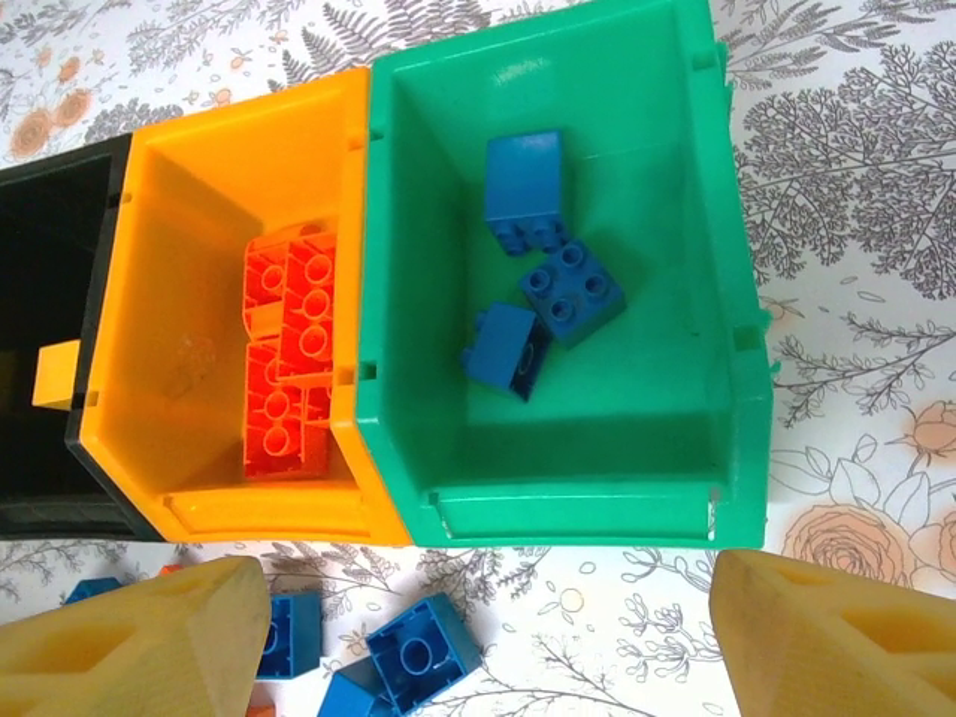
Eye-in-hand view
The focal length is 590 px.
Of the two sideways gaps around the green rectangular bin located at x=638, y=441, is the gap to the left border the larger one? Yes.
Sharing only one half of the picture, left or right, which half would mostly show the green rectangular bin located at x=638, y=441? Right.
